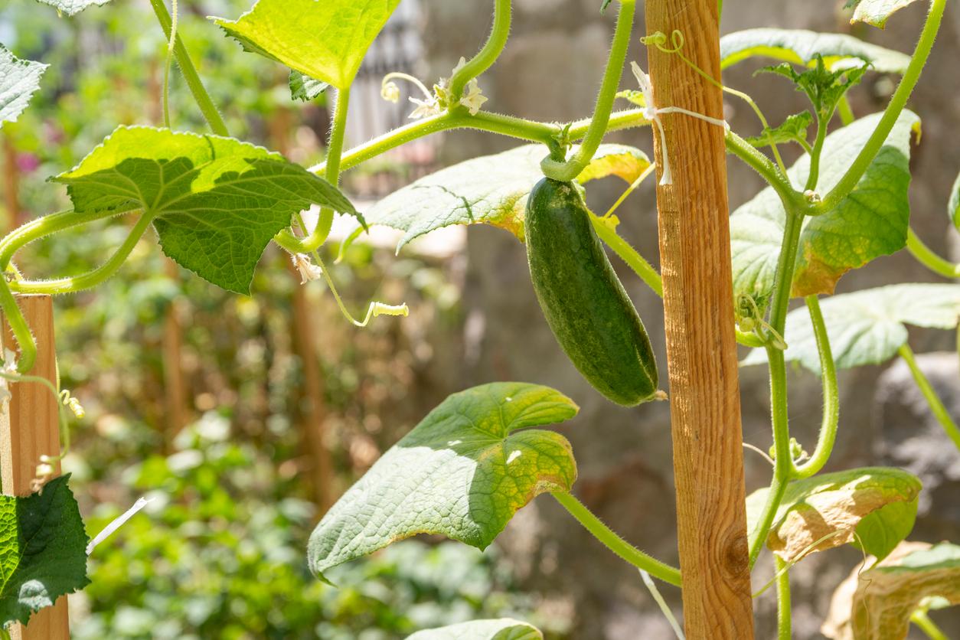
Side to side, the width of the dark green cucumber near <586, 296> is about 0.04 m.
Physically, the large green leaf near <200, 196> is about 0.15 m in length.
Of the white plastic tie near <658, 124> and the hairy stem near <828, 396>, the one sitting further away is the hairy stem.
